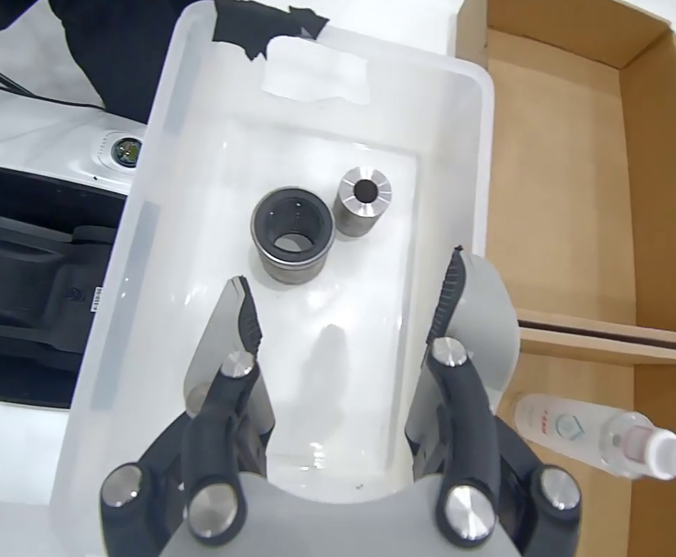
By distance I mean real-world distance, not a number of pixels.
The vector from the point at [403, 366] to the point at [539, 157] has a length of two hundred forty-two millimetres.
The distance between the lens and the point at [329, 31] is two hundred one millimetres.
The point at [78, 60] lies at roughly five hundred twenty-four millimetres from the camera.
